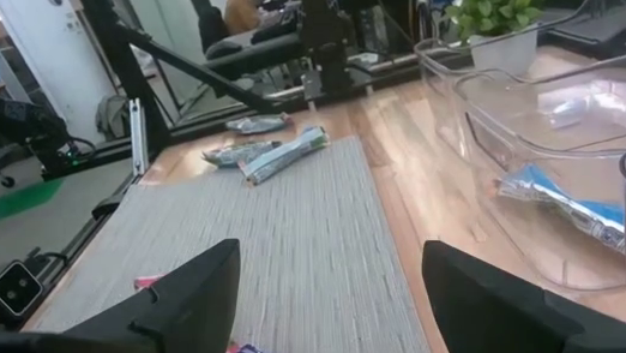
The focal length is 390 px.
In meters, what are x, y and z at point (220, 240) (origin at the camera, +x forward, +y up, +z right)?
(0.416, -0.069, -0.101)

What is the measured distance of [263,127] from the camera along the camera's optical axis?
68.3 cm

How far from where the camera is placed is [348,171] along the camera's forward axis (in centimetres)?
47.7

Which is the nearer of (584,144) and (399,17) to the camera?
(584,144)

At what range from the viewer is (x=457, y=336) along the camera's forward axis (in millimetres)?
88

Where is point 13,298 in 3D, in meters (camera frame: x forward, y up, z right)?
(0.374, -0.123, -0.303)

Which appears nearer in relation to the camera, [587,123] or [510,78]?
[587,123]

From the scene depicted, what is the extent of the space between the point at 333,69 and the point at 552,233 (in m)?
0.486

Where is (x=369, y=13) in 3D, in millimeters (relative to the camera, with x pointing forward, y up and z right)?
(1121, 459, 159)

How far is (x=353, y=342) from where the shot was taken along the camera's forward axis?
262mm

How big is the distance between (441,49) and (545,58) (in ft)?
0.608

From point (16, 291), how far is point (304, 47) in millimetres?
532

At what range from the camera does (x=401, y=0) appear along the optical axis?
3.696ft

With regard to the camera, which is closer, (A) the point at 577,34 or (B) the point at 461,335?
(B) the point at 461,335

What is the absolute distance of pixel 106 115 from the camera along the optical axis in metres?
3.451

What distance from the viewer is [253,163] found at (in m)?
0.521

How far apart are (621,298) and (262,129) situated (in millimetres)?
544

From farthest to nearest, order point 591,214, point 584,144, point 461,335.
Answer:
1. point 584,144
2. point 591,214
3. point 461,335

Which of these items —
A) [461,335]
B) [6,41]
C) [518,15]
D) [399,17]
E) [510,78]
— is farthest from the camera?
[6,41]

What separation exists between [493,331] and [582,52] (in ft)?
2.215

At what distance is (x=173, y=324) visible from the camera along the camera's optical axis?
6.0cm

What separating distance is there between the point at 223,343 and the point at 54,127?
0.855 metres

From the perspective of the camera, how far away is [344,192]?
435mm
